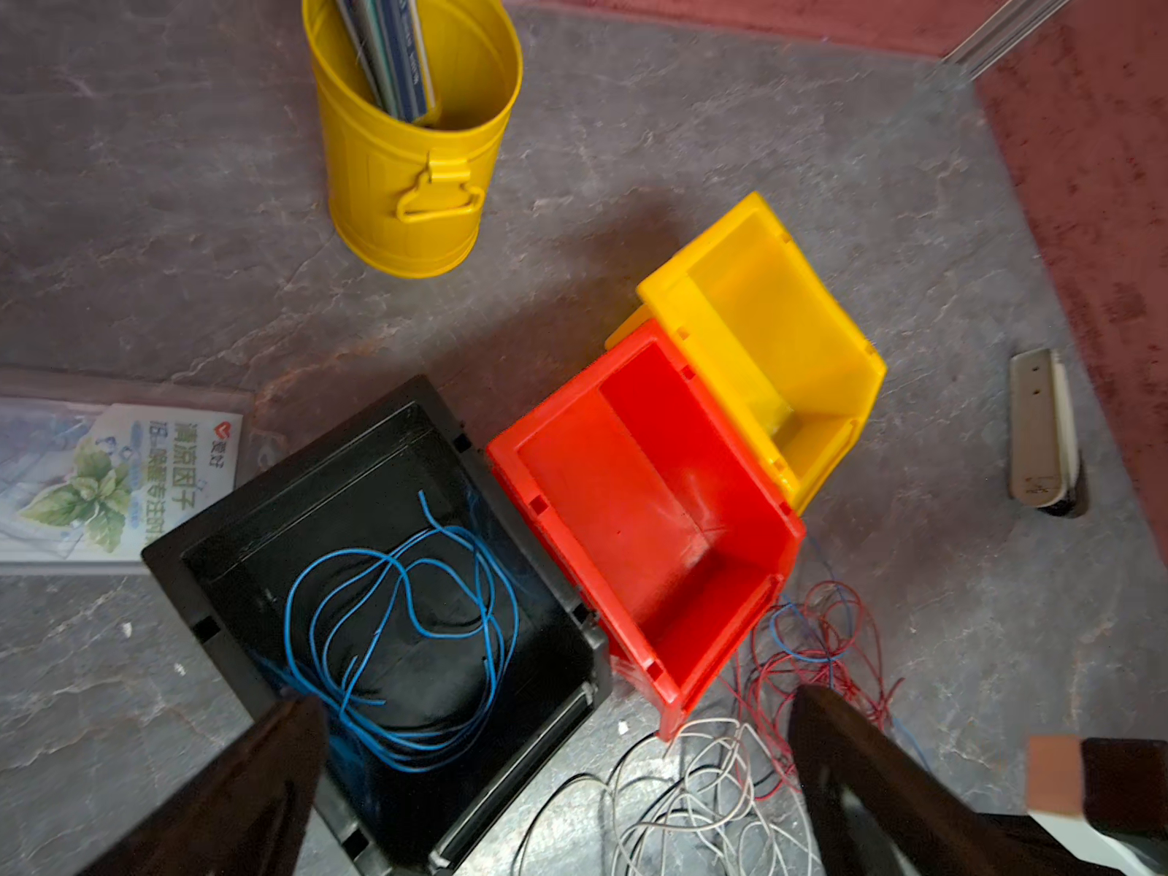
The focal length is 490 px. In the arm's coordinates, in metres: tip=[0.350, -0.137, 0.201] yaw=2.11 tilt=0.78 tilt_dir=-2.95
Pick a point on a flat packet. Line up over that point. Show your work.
Flat packet: pixel (51, 479)
Spot straight below the gripper: (446, 620)
Error right in the picture ≈ -0.183 m
Error up in the picture ≈ 0.063 m
Picture right, in the arm's axes = (cos(yaw), sin(yaw)) = (cos(2.11), sin(2.11)) = (-0.513, 0.858)
Picture up, in the arm's axes = (-sin(yaw), cos(yaw)) = (-0.858, -0.513)
Move = error right × picture right + error up × picture up = -0.183 × (-0.513, 0.858) + 0.063 × (-0.858, -0.513) = (0.040, -0.189) m
Target = tip + move = (0.350, -0.137) + (0.040, -0.189) = (0.390, -0.326) m
Distance to move = √(0.040² + (-0.189)²) = 0.193 m
Lined up already (within 0.02 m)? 0.193 ≥ 0.02, so no
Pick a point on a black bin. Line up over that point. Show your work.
Black bin: pixel (348, 431)
Spot straight below the gripper: (446, 620)
Error right in the picture ≈ -0.052 m
Error up in the picture ≈ 0.077 m
Picture right, in the arm's axes = (cos(yaw), sin(yaw)) = (cos(2.11), sin(2.11)) = (-0.513, 0.858)
Picture up, in the arm's axes = (-sin(yaw), cos(yaw)) = (-0.858, -0.513)
Move = error right × picture right + error up × picture up = -0.052 × (-0.513, 0.858) + 0.077 × (-0.858, -0.513) = (-0.039, -0.084) m
Target = tip + move = (0.350, -0.137) + (-0.039, -0.084) = (0.311, -0.221) m
Distance to move = √((-0.039)² + (-0.084)²) = 0.093 m
Lined up already (within 0.02 m)? 0.093 ≥ 0.02, so no
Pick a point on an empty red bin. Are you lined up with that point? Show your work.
Empty red bin: pixel (621, 486)
Spot straight below the gripper: (446, 620)
Error right in the picture ≈ 0.110 m
Error up in the picture ≈ 0.074 m
Picture right, in the arm's axes = (cos(yaw), sin(yaw)) = (cos(2.11), sin(2.11)) = (-0.513, 0.858)
Picture up, in the arm's axes = (-sin(yaw), cos(yaw)) = (-0.858, -0.513)
Move = error right × picture right + error up × picture up = 0.110 × (-0.513, 0.858) + 0.074 × (-0.858, -0.513) = (-0.120, 0.056) m
Target = tip + move = (0.350, -0.137) + (-0.120, 0.056) = (0.230, -0.081) m
Distance to move = √((-0.120)² + 0.056²) = 0.132 m
Lined up (within 0.02 m)? 0.132 ≥ 0.02, so no
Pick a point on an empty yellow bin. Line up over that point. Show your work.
Empty yellow bin: pixel (772, 319)
Spot straight below the gripper: (446, 620)
Error right in the picture ≈ 0.216 m
Error up in the picture ≈ 0.188 m
Picture right, in the arm's axes = (cos(yaw), sin(yaw)) = (cos(2.11), sin(2.11)) = (-0.513, 0.858)
Picture up, in the arm's axes = (-sin(yaw), cos(yaw)) = (-0.858, -0.513)
Move = error right × picture right + error up × picture up = 0.216 × (-0.513, 0.858) + 0.188 × (-0.858, -0.513) = (-0.272, 0.089) m
Target = tip + move = (0.350, -0.137) + (-0.272, 0.089) = (0.078, -0.048) m
Distance to move = √((-0.272)² + 0.089²) = 0.286 m
Lined up already (within 0.02 m)? 0.286 ≥ 0.02, so no
